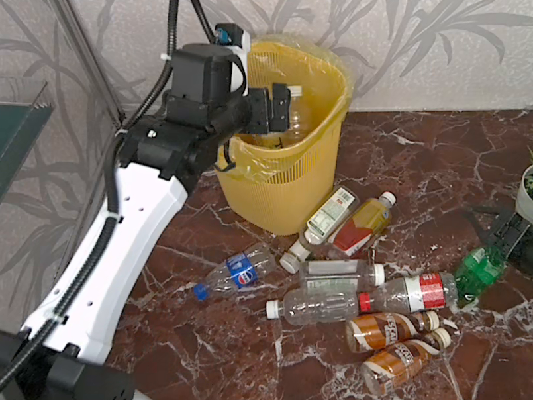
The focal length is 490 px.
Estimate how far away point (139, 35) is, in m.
1.094
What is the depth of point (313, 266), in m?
0.941
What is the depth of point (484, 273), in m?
0.929
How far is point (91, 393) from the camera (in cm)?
41.2
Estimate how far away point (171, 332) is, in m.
0.885
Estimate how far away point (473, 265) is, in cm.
93.3
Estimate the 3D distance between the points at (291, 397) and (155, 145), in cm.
53.4
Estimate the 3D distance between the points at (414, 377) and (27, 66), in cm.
90.8
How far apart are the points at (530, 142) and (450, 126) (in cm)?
19.3
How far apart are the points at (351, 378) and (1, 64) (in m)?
0.820
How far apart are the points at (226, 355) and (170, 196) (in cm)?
48.4
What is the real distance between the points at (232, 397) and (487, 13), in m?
0.909
